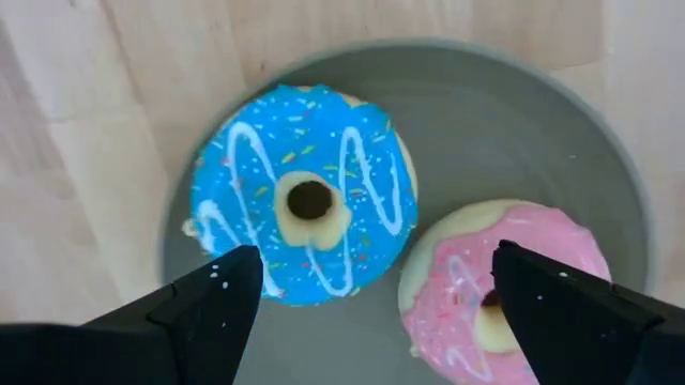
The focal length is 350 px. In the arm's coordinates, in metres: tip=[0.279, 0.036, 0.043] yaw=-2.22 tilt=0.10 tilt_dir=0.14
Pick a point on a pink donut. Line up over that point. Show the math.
Pink donut: pixel (444, 305)
Spot straight below the gripper: (376, 230)
Offset right in the picture ≈ 0.027 m
Offset up in the picture ≈ -0.030 m
Picture right, in the arm's axes = (cos(yaw), sin(yaw)) = (cos(-2.22), sin(-2.22)) = (-0.605, -0.797)
Picture up, in the arm's axes = (-sin(yaw), cos(yaw)) = (0.797, -0.605)
Move = offset right × picture right + offset up × picture up = 0.027 × (-0.605, -0.797) + (-0.030) × (0.797, -0.605) = (-0.040, -0.003) m
New position = tip + move = (0.279, 0.036) + (-0.040, -0.003) = (0.239, 0.033) m
Distance to move = √((-0.040)² + (-0.003)²) = 0.040 m
Lined up before moving (within 0.02 m)? 0.040 ≥ 0.02, so no
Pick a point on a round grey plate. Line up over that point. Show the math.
Round grey plate: pixel (503, 118)
Spot straight below the gripper: (376, 230)
Offset right in the picture ≈ 0.050 m
Offset up in the picture ≈ 0.039 m
Picture right, in the arm's axes = (cos(yaw), sin(yaw)) = (cos(-2.22), sin(-2.22)) = (-0.605, -0.797)
Picture up, in the arm's axes = (-sin(yaw), cos(yaw)) = (0.797, -0.605)
Move = offset right × picture right + offset up × picture up = 0.050 × (-0.605, -0.797) + 0.039 × (0.797, -0.605) = (0.001, -0.063) m
New position = tip + move = (0.279, 0.036) + (0.001, -0.063) = (0.280, -0.027) m
Distance to move = √(0.001² + (-0.063)²) = 0.063 m
Lined up before moving (within 0.02 m)? 0.063 ≥ 0.02, so no
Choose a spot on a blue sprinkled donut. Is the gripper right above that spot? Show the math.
Blue sprinkled donut: pixel (305, 193)
Spot straight below the gripper: (376, 230)
Offset right in the picture ≈ -0.026 m
Offset up in the picture ≈ 0.013 m
Picture right, in the arm's axes = (cos(yaw), sin(yaw)) = (cos(-2.22), sin(-2.22)) = (-0.605, -0.797)
Picture up, in the arm's axes = (-sin(yaw), cos(yaw)) = (0.797, -0.605)
Move = offset right × picture right + offset up × picture up = -0.026 × (-0.605, -0.797) + 0.013 × (0.797, -0.605) = (0.026, 0.013) m
New position = tip + move = (0.279, 0.036) + (0.026, 0.013) = (0.305, 0.049) m
Distance to move = √(0.026² + 0.013²) = 0.029 m
Lined up (within 0.02 m)? 0.029 ≥ 0.02, so no
